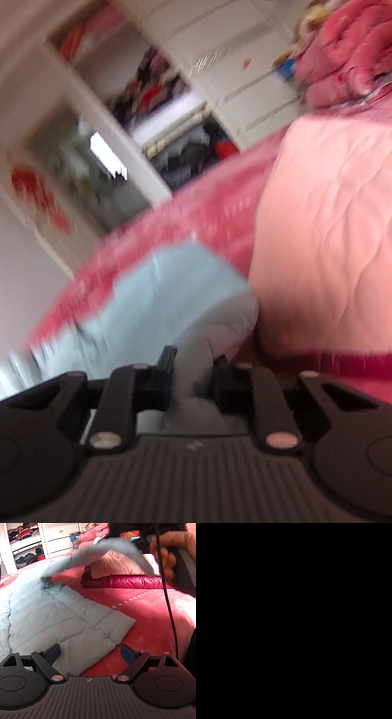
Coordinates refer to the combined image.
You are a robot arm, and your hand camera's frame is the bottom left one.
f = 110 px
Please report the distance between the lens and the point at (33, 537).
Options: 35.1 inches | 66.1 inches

66.1 inches

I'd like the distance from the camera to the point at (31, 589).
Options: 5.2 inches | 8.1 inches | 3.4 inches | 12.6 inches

12.6 inches

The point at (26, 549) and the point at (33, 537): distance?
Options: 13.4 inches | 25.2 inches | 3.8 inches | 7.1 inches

13.4 inches

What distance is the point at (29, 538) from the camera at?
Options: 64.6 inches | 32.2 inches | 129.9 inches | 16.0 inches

64.6 inches

